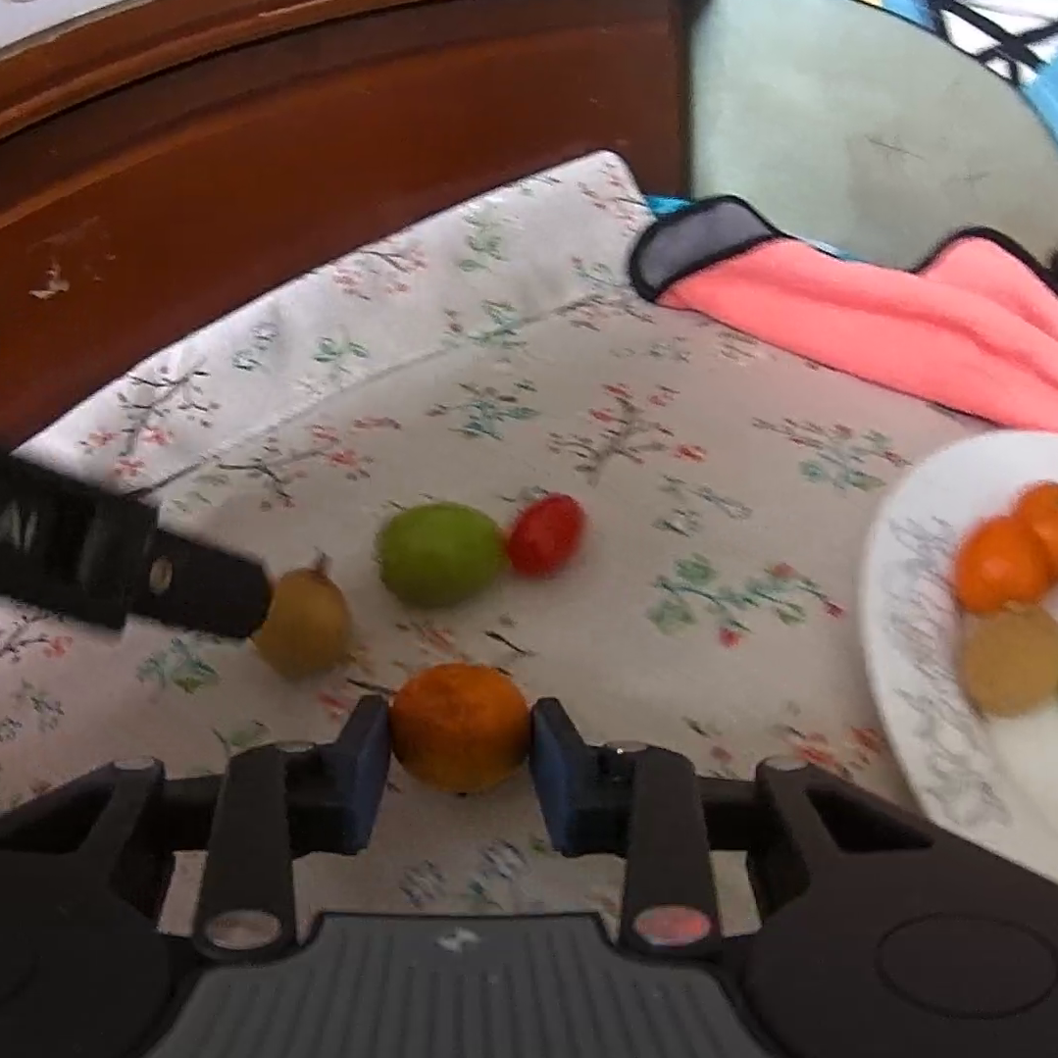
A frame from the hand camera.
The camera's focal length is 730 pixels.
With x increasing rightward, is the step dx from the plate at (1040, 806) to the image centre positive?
no
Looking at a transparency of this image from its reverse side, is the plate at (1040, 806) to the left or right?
left
